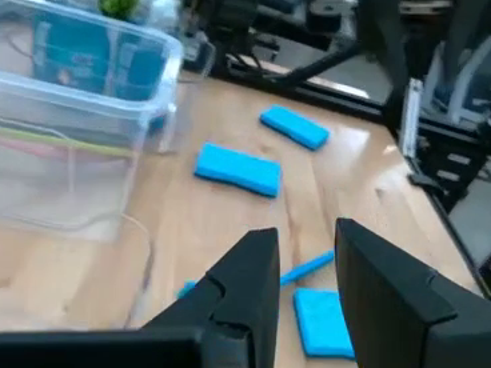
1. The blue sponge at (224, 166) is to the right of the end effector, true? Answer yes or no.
no
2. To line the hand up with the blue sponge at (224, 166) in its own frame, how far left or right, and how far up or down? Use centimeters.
5.7 centimetres left, then 13.1 centimetres down
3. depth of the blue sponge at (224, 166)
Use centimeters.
52.6 centimetres
